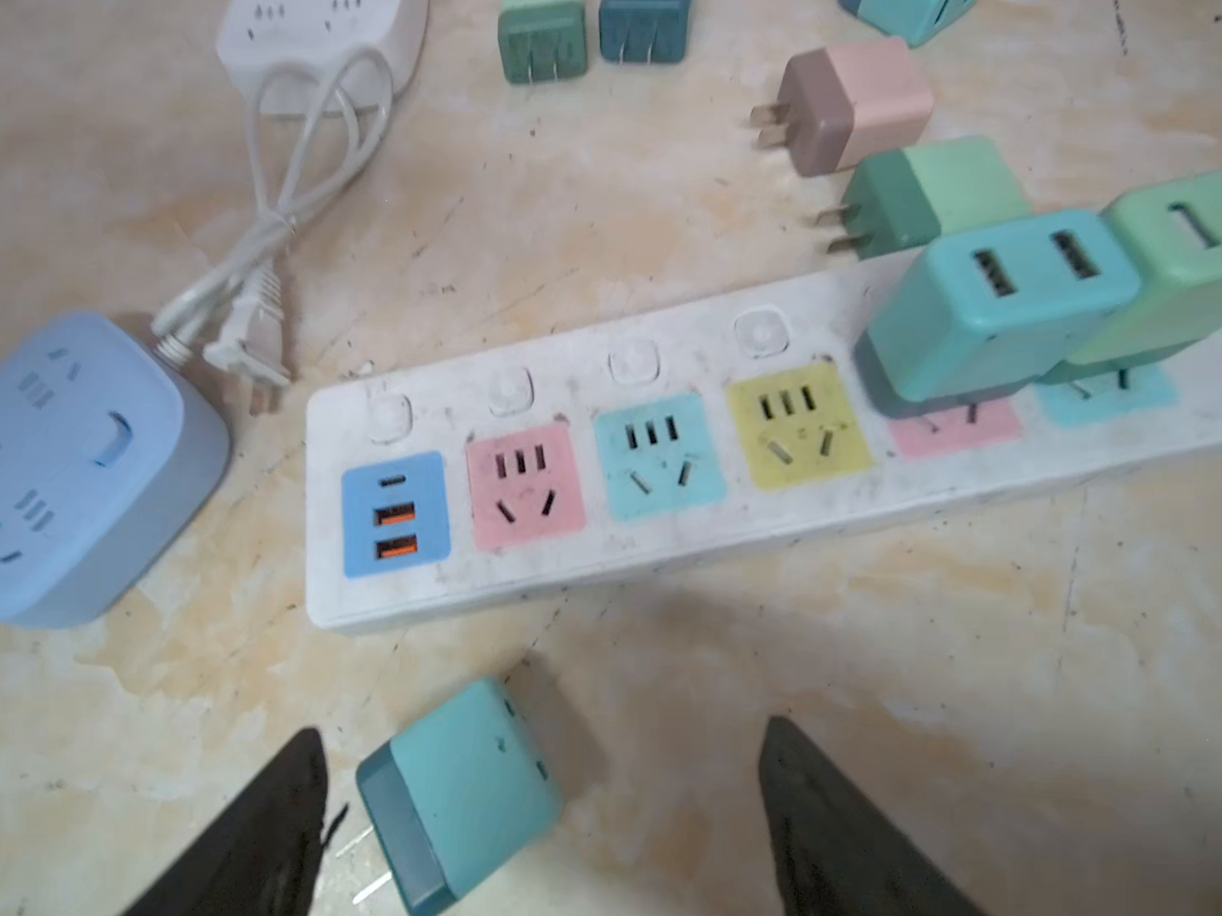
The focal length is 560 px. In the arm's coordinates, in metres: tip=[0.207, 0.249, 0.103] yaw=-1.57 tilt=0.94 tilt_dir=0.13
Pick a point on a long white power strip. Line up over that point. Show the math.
Long white power strip: pixel (593, 560)
Spot straight below the gripper: (583, 751)
Gap right in the picture ≈ 0.008 m
Gap up in the picture ≈ 0.047 m
Picture right, in the arm's axes = (cos(yaw), sin(yaw)) = (cos(-1.57), sin(-1.57)) = (0.001, -1.000)
Picture up, in the arm's axes = (-sin(yaw), cos(yaw)) = (1.000, 0.001)
Move = gap right × picture right + gap up × picture up = 0.008 × (0.001, -1.000) + 0.047 × (1.000, 0.001) = (0.047, -0.008) m
Target = tip + move = (0.207, 0.249) + (0.047, -0.008) = (0.254, 0.241) m
Distance to move = √(0.047² + (-0.008)²) = 0.048 m
Lined up already (within 0.02 m)? 0.048 ≥ 0.02, so no
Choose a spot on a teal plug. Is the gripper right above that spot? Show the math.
Teal plug: pixel (464, 798)
Spot straight below the gripper: (583, 751)
Gap right in the picture ≈ -0.029 m
Gap up in the picture ≈ -0.010 m
Picture right, in the arm's axes = (cos(yaw), sin(yaw)) = (cos(-1.57), sin(-1.57)) = (0.001, -1.000)
Picture up, in the arm's axes = (-sin(yaw), cos(yaw)) = (1.000, 0.001)
Move = gap right × picture right + gap up × picture up = -0.029 × (0.001, -1.000) + (-0.010) × (1.000, 0.001) = (-0.010, 0.029) m
Target = tip + move = (0.207, 0.249) + (-0.010, 0.029) = (0.197, 0.278) m
Distance to move = √((-0.010)² + 0.029²) = 0.031 m
Lined up (within 0.02 m)? 0.031 ≥ 0.02, so no
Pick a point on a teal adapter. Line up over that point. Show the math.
Teal adapter: pixel (991, 317)
Spot straight below the gripper: (583, 751)
Gap right in the picture ≈ 0.101 m
Gap up in the picture ≈ 0.081 m
Picture right, in the arm's axes = (cos(yaw), sin(yaw)) = (cos(-1.57), sin(-1.57)) = (0.001, -1.000)
Picture up, in the arm's axes = (-sin(yaw), cos(yaw)) = (1.000, 0.001)
Move = gap right × picture right + gap up × picture up = 0.101 × (0.001, -1.000) + 0.081 × (1.000, 0.001) = (0.081, -0.101) m
Target = tip + move = (0.207, 0.249) + (0.081, -0.101) = (0.288, 0.148) m
Distance to move = √(0.081² + (-0.101)²) = 0.129 m
Lined up already (within 0.02 m)? 0.129 ≥ 0.02, so no
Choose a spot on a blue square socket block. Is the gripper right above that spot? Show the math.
Blue square socket block: pixel (58, 473)
Spot straight below the gripper: (583, 751)
Gap right in the picture ≈ -0.183 m
Gap up in the picture ≈ 0.084 m
Picture right, in the arm's axes = (cos(yaw), sin(yaw)) = (cos(-1.57), sin(-1.57)) = (0.001, -1.000)
Picture up, in the arm's axes = (-sin(yaw), cos(yaw)) = (1.000, 0.001)
Move = gap right × picture right + gap up × picture up = -0.183 × (0.001, -1.000) + 0.084 × (1.000, 0.001) = (0.084, 0.183) m
Target = tip + move = (0.207, 0.249) + (0.084, 0.183) = (0.291, 0.432) m
Distance to move = √(0.084² + 0.183²) = 0.201 m
Lined up (within 0.02 m)? 0.201 ≥ 0.02, so no
